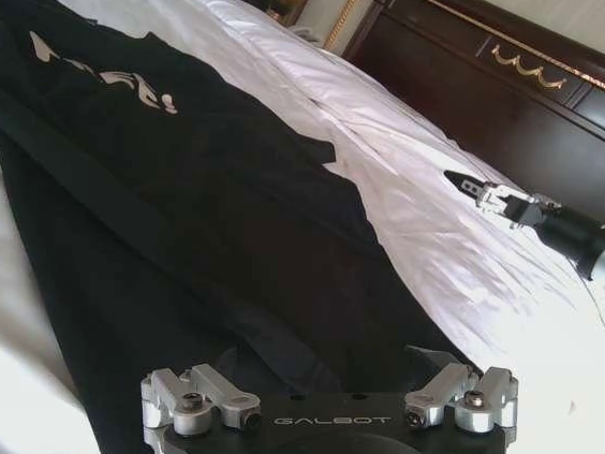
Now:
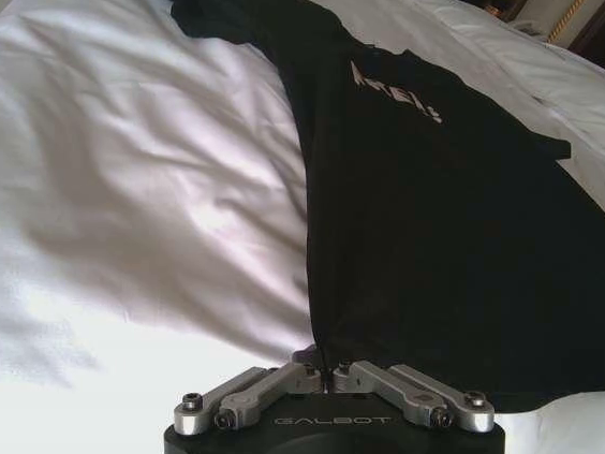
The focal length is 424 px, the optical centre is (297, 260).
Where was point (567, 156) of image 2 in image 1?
[333, 159]
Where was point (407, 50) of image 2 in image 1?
[150, 34]
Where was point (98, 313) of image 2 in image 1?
out of view
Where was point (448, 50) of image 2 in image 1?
[213, 43]
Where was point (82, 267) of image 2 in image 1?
out of view
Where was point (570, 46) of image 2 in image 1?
[343, 53]
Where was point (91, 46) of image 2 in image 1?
out of view
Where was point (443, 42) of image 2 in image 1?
[208, 33]
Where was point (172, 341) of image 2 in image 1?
out of view
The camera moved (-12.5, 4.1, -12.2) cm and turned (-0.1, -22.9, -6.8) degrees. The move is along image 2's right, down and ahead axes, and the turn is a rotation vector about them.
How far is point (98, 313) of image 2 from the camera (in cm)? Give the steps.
In image 1: out of view, so can't triangulate
Estimated depth ≈ 21.2 cm
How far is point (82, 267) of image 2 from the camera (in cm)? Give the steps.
In image 1: out of view, so can't triangulate
Estimated depth ≈ 22.2 cm
